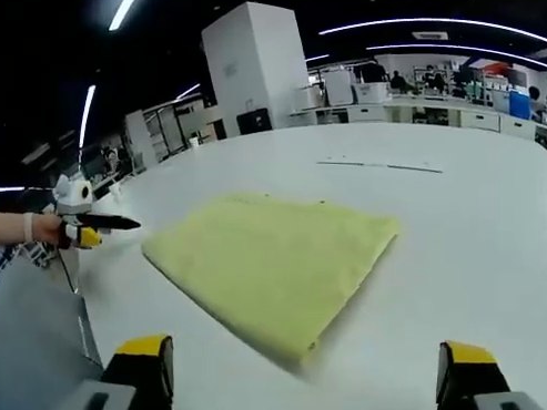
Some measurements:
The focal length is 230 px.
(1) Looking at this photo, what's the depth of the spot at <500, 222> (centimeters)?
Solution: 19.7
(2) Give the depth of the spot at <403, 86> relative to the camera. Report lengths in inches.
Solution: 164.4
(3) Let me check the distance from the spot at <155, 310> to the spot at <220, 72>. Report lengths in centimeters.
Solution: 344.6
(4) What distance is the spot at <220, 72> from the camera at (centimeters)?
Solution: 292.9
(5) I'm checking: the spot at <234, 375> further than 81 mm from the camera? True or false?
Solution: True
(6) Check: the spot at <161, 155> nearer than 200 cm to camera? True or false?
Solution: False
